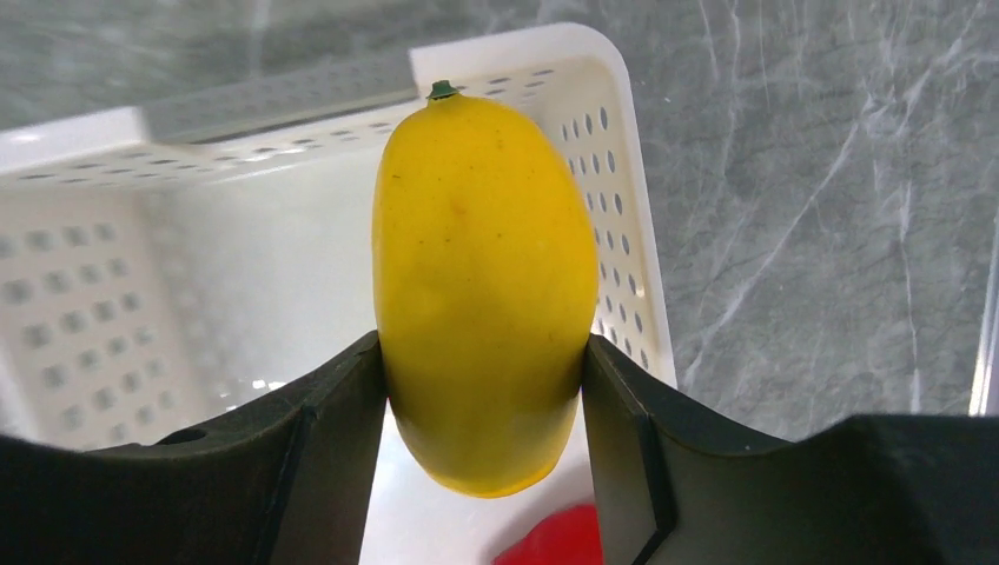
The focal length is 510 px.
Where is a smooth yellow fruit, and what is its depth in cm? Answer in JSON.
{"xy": [483, 247], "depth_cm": 10.9}
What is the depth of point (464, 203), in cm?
10.7
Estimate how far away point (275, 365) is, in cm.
24.3
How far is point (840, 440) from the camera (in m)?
0.036
